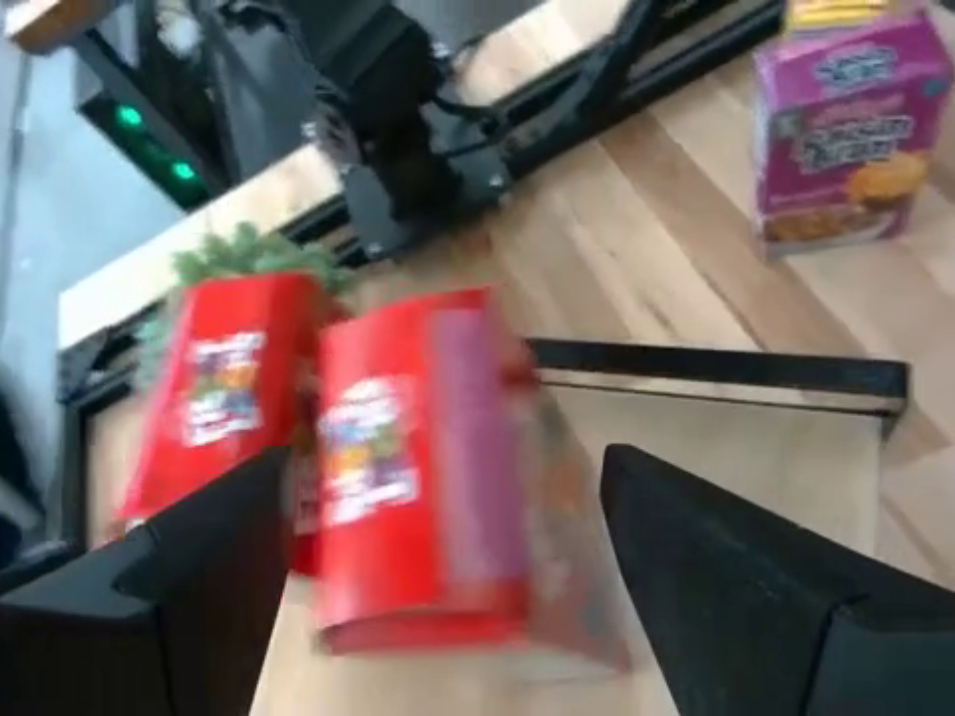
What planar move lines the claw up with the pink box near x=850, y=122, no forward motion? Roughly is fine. right 204 millimetres, then up 60 millimetres
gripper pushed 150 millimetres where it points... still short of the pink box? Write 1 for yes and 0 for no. 1
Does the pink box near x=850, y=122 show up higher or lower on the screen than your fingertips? higher
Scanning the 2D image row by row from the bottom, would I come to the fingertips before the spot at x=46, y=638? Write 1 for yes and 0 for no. 0
